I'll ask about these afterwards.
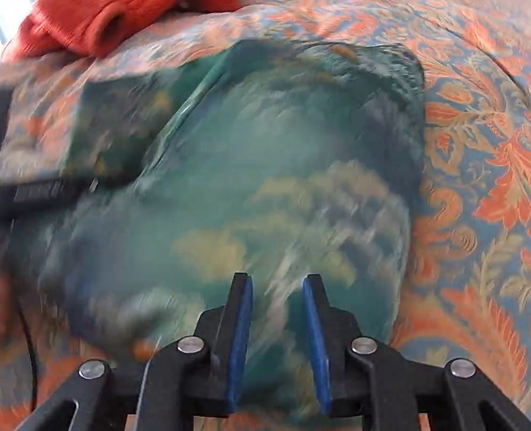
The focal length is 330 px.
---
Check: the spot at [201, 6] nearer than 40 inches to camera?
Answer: Yes
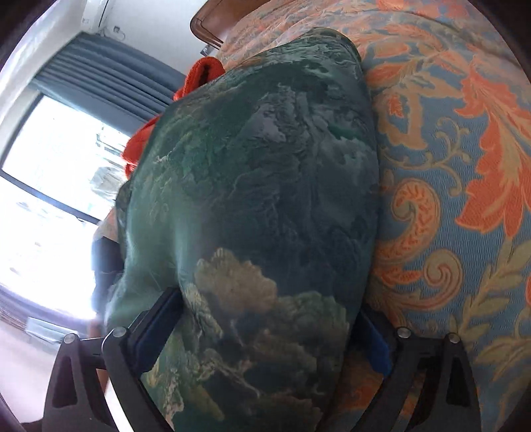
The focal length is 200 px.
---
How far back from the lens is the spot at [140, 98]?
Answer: 56.3 inches
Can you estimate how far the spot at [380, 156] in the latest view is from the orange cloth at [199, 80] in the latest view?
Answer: 21.5 inches
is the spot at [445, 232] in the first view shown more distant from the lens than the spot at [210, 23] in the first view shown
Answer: No
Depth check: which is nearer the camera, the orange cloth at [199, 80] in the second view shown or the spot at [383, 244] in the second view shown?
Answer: The spot at [383, 244] in the second view shown
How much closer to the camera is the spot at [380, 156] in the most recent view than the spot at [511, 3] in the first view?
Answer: 16.8 inches
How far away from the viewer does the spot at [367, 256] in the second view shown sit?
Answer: 3.2 inches
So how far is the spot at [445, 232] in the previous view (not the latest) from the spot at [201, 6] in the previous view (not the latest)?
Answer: 24.4 inches
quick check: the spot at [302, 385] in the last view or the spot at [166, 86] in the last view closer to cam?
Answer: The spot at [302, 385] in the last view
